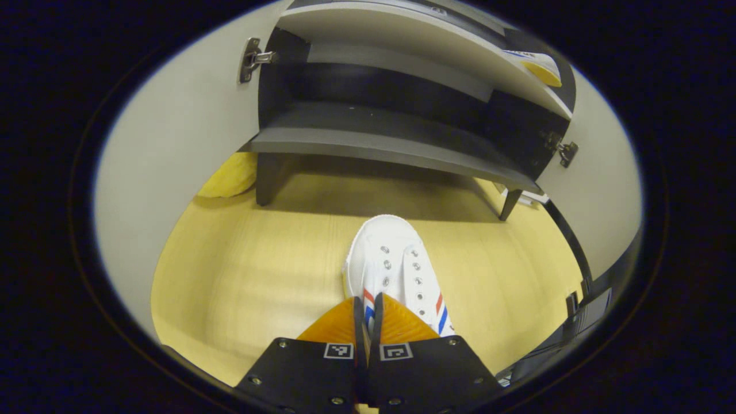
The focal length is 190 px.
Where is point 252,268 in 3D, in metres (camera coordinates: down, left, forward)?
(0.093, 0.157, 0.207)

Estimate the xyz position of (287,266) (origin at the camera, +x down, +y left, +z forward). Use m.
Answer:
(0.087, 0.106, 0.221)

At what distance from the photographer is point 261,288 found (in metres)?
0.191

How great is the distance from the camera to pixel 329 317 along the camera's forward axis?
0.098 m

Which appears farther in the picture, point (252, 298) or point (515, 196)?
point (515, 196)

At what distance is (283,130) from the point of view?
193mm

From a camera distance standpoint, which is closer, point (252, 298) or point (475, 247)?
point (252, 298)

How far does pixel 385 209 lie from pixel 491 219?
0.252 m

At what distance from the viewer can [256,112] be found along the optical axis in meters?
0.150

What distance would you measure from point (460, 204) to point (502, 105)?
0.375 m

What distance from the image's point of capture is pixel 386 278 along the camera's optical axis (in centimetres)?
15.3

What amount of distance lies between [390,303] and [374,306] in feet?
0.040

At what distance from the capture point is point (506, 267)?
25.8cm

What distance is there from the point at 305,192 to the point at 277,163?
0.093 metres

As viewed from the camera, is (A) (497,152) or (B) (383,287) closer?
(B) (383,287)

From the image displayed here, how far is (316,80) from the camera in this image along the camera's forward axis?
13.47 inches

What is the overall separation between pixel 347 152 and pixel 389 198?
17.1cm

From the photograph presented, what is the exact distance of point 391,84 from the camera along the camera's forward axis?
37.7 centimetres

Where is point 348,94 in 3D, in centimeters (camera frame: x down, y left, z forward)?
(-33.8, 4.7, 38.9)

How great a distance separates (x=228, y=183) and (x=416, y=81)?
1.699 feet

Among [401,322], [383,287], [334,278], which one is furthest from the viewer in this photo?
[334,278]

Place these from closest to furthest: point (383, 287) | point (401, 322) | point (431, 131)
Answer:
point (401, 322)
point (383, 287)
point (431, 131)

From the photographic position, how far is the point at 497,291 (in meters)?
0.221
